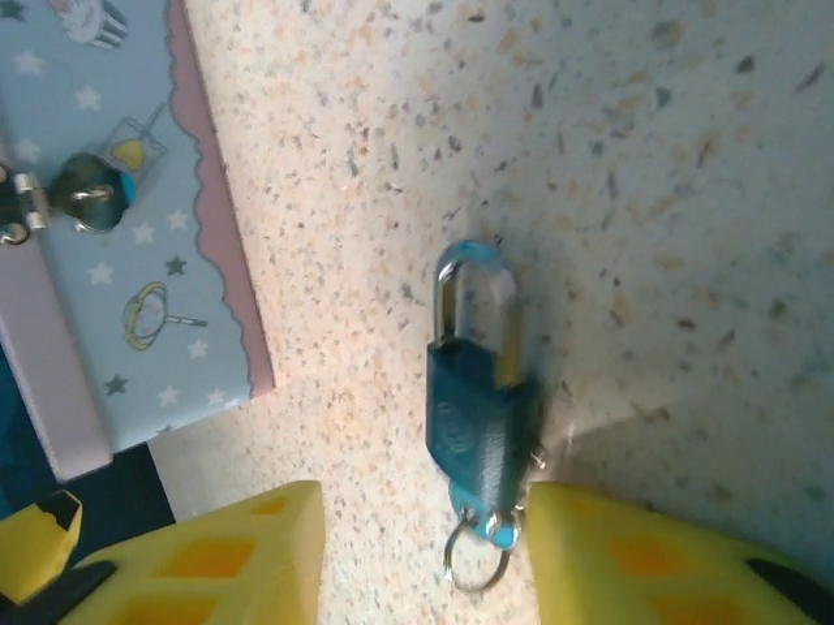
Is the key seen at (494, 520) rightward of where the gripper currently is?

Yes.

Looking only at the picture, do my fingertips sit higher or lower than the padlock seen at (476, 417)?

Lower.

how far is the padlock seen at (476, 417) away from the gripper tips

Approximately 20 millimeters.

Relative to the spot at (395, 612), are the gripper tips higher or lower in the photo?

Higher.

